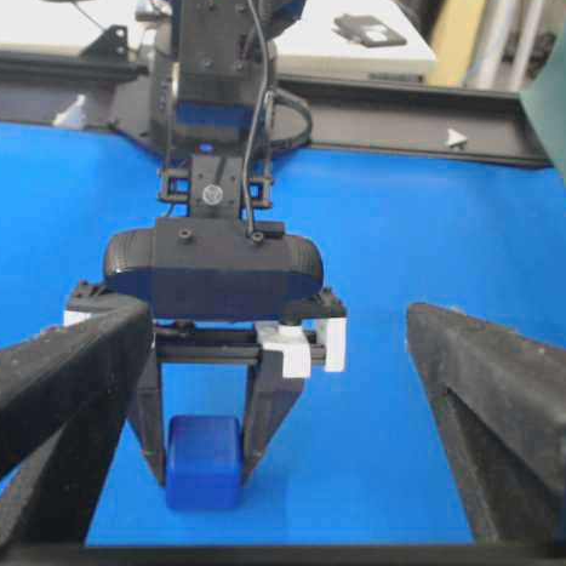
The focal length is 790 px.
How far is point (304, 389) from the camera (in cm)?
53.6
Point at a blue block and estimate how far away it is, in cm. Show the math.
Pixel: (204, 444)
Opposite edges: (203, 416), (203, 509)
Apparent span = 509 - 416 = 93 px
Real span: about 5.3 cm
Distance = focal length * real span / apparent span = 790 * 5.3 / 93 = 45.0 cm
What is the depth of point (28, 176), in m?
0.694
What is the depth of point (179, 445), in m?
0.417
